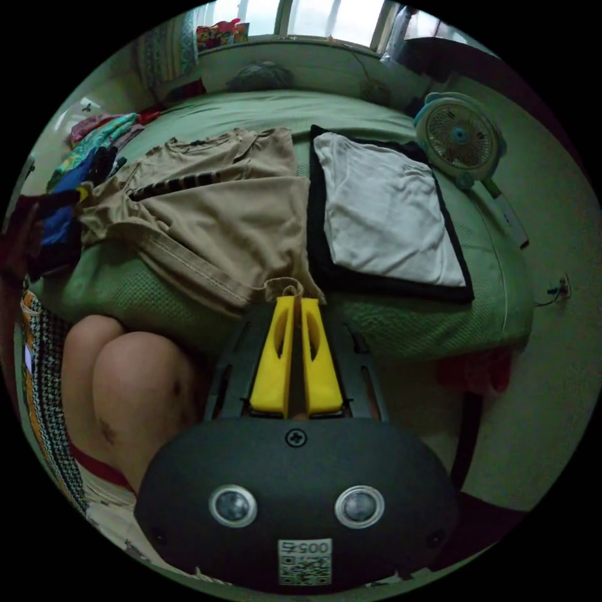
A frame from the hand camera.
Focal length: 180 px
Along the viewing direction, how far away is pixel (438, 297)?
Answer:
8.5 inches
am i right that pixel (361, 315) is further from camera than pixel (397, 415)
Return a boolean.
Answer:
False
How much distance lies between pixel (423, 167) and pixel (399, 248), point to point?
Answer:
10.8 inches
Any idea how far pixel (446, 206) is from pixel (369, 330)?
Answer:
13.8 inches
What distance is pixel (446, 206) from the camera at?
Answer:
10.8 inches
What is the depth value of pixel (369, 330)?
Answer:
8.6 inches
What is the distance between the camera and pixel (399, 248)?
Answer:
8.2 inches
